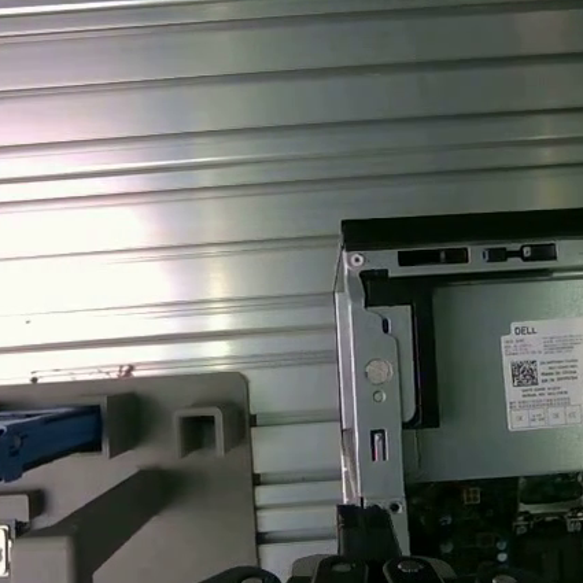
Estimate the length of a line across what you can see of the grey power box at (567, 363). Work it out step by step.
True size ≈ 7.8 cm
Endpoints: (561, 273), (574, 470)
Size in the image = √((574 − 561)² + (470 − 273)²) = 197 px
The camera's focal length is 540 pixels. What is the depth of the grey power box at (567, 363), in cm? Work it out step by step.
Depth = focal length × true size ÷ size in the image = 540 × 7.8 ÷ 197 = 21.4 cm
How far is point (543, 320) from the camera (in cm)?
21.3
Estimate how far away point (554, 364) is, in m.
0.213
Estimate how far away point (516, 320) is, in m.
0.213
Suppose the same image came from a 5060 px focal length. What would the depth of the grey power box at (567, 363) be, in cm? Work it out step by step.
Depth = focal length × true size ÷ size in the image = 5060 × 7.8 ÷ 197 = 200.3 cm
